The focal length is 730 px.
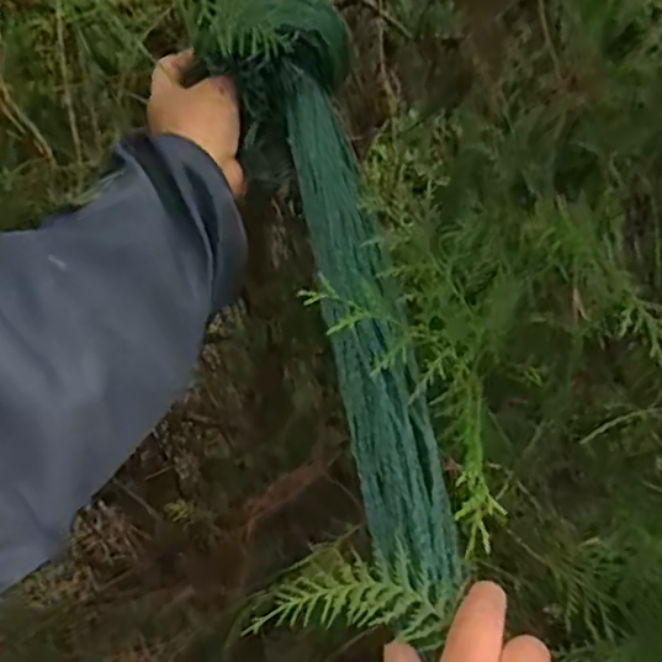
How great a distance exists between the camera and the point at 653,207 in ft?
1.731

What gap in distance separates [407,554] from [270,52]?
305 mm

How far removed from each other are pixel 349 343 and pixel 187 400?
638 millimetres

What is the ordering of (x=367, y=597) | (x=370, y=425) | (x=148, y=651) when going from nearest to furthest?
(x=367, y=597), (x=370, y=425), (x=148, y=651)

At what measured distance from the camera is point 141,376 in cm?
38.8

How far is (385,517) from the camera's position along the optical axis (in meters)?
0.353

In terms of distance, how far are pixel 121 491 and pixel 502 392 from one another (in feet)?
2.153

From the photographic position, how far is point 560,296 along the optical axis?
45.3cm

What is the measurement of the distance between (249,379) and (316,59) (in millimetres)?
582

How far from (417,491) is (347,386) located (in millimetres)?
70

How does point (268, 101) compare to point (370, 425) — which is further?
point (268, 101)

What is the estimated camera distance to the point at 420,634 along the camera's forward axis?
308 millimetres

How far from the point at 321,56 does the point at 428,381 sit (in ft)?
0.758

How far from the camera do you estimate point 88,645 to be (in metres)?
0.710

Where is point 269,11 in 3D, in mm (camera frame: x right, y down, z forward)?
(-37, -193, 458)

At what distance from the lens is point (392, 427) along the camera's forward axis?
36.2 cm

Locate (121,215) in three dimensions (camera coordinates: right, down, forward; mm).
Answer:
(-110, -60, 390)

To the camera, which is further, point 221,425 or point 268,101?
point 221,425

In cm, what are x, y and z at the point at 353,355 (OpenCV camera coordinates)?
(1.2, 1.3, 38.6)

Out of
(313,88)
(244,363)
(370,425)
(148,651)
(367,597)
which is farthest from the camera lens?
(244,363)

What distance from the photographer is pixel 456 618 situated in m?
0.313

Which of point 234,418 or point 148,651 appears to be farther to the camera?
point 234,418

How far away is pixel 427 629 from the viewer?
1.015ft
